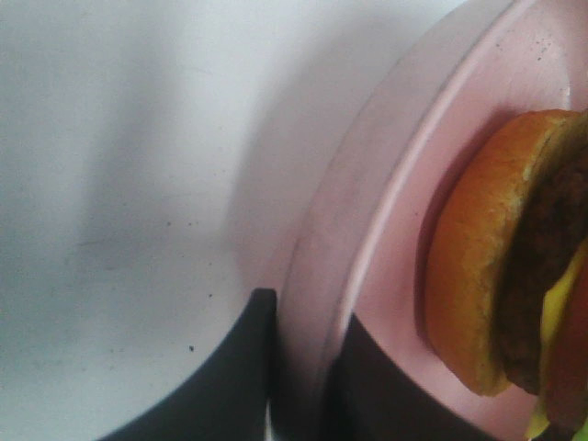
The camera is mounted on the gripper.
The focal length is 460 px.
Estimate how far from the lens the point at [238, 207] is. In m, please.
0.148 m
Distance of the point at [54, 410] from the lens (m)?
0.118 m
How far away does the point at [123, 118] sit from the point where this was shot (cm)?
12.1 cm
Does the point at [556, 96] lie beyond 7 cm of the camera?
Yes
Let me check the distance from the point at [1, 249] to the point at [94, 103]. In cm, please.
4.0 cm
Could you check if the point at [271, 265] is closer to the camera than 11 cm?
No
